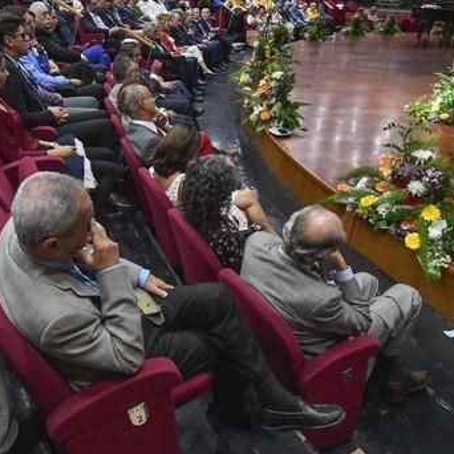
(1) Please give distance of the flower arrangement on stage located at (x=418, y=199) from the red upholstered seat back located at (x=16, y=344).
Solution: approx. 2.63 m
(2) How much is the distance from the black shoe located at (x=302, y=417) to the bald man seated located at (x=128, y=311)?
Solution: approx. 0.82 m
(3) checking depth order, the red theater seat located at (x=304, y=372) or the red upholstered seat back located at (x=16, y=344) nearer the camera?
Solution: the red upholstered seat back
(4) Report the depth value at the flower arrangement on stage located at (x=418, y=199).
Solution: approx. 3.57 m
